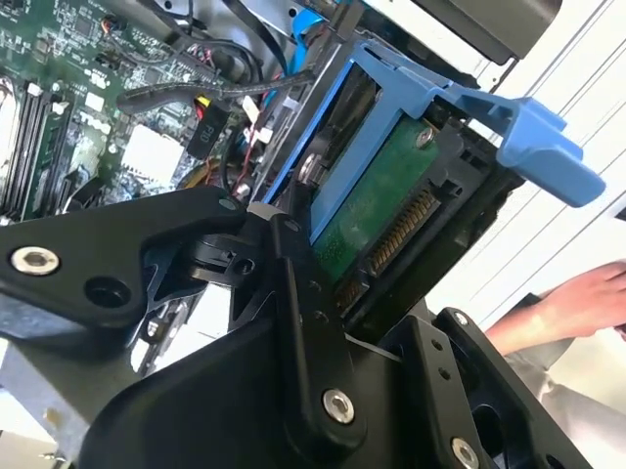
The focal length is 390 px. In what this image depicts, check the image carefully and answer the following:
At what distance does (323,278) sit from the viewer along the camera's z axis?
0.317ft

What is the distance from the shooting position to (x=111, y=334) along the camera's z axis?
0.209 feet

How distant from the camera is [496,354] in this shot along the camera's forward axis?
110 mm

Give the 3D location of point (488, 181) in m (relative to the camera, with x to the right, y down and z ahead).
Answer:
(0.040, -0.012, 0.088)

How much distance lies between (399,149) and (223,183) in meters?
0.206

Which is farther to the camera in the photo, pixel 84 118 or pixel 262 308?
pixel 84 118

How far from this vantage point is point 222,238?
10.0cm

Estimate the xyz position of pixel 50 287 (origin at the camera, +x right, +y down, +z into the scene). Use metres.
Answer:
(-0.042, 0.009, 0.062)

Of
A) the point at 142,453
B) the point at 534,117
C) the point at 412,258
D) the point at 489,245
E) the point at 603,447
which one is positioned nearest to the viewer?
the point at 142,453

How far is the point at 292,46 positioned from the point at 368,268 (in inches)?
7.20

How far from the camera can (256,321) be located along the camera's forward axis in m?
0.085

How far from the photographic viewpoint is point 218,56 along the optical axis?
0.315 m

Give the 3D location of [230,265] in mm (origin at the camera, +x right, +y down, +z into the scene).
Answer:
(-22, 9, 105)

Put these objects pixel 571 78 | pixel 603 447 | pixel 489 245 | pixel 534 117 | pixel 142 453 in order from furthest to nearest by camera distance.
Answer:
pixel 603 447 > pixel 489 245 > pixel 571 78 > pixel 534 117 > pixel 142 453

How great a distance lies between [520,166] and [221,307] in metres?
0.220

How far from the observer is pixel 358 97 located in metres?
0.160

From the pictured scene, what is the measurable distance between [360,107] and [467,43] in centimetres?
6.6

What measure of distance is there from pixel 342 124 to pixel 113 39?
24.4cm

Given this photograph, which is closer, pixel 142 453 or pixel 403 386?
pixel 142 453

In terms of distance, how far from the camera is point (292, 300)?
0.274ft

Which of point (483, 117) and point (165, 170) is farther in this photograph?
point (165, 170)

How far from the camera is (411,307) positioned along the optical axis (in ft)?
0.350

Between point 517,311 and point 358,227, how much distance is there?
46.9cm
